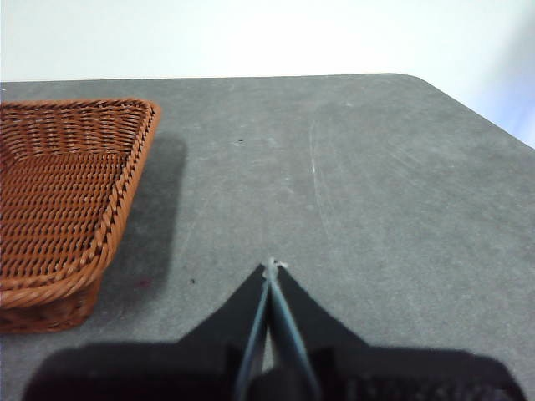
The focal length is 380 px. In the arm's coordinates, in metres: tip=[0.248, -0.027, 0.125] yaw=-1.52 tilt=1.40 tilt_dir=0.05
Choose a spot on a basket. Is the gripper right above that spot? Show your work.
Basket: at (58, 192)
Spot straight below the gripper: below the image
Offset right in the image ≈ -0.200 m
Offset up in the image ≈ 0.208 m
Image right, in the arm's axes = (cos(yaw), sin(yaw)) = (cos(-1.52), sin(-1.52)) = (0.051, -0.999)
Image up, in the arm's axes = (-sin(yaw), cos(yaw)) = (0.999, 0.051)
Move = offset right * image right + offset up * image up = -0.200 * (0.051, -0.999) + 0.208 * (0.999, 0.051) = (0.198, 0.210) m
Target = tip + move = (0.248, -0.027) + (0.198, 0.210) = (0.446, 0.183) m
Length of the move = sqrt(0.198^2 + 0.210^2) = 0.289 m
Lined up (within 0.02 m)? 0.289 >= 0.02, so no
